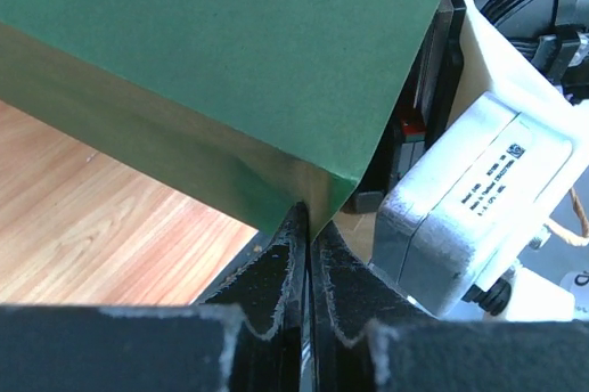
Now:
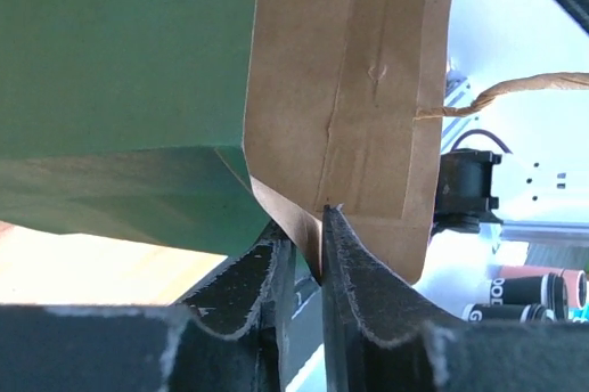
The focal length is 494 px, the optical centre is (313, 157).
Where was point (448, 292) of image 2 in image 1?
out of view
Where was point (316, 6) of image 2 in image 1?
out of view
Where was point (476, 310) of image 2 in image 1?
out of view
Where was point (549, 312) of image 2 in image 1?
out of view
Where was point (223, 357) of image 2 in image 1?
on the gripper
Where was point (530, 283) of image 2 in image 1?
out of view
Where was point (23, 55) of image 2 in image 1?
out of view
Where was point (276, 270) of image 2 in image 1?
on the gripper
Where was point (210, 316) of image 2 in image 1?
on the gripper
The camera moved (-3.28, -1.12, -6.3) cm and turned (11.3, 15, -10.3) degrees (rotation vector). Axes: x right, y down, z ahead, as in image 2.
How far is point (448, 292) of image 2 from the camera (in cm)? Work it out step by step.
Same point in image 1: out of view, so can't triangulate
Depth ≈ 74.9 cm
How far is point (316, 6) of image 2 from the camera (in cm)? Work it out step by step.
Same point in image 1: out of view, so can't triangulate
Depth ≈ 24.3 cm
